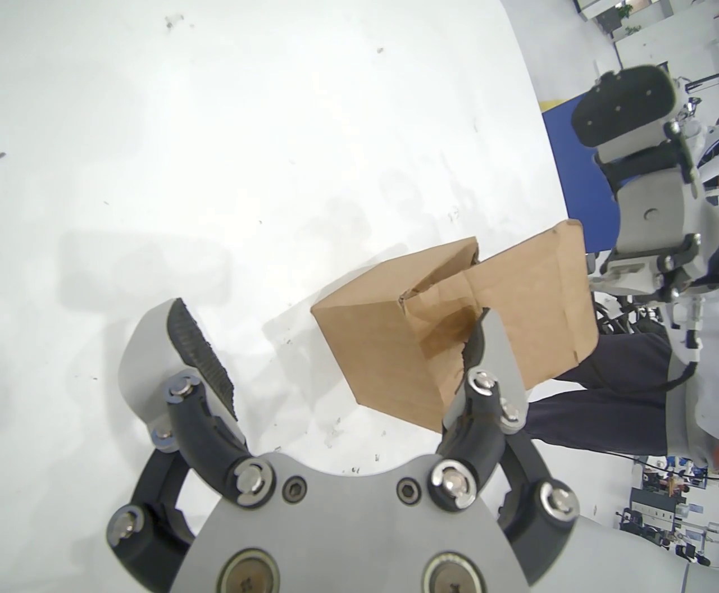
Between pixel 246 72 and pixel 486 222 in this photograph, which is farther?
pixel 486 222

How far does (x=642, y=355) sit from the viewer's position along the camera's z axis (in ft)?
2.392

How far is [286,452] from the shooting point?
16.2cm

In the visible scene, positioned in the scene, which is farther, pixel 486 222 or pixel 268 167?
pixel 486 222

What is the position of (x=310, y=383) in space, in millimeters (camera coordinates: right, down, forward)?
(-26, 53, 175)

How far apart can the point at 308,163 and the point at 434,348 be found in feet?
0.484

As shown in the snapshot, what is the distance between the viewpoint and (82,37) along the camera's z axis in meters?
0.109

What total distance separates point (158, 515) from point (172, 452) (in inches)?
0.61

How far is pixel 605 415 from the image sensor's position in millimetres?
751

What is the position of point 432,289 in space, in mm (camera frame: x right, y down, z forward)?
(35, -6, 114)

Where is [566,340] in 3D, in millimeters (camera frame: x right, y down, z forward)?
(111, 19, 133)

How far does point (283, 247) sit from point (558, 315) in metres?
0.155

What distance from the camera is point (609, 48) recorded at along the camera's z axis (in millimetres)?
4253

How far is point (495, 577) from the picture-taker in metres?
0.045

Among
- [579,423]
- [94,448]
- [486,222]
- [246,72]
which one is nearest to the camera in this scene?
[94,448]

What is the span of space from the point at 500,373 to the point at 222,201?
0.158m

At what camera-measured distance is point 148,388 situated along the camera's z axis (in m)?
0.073

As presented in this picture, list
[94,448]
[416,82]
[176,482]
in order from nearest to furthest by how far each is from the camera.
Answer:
[176,482], [94,448], [416,82]

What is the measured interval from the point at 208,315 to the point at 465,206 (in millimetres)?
286

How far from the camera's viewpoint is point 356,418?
0.195 meters

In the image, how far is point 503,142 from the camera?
1.226 ft

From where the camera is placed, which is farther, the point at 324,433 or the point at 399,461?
the point at 399,461

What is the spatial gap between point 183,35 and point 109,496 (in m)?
0.239
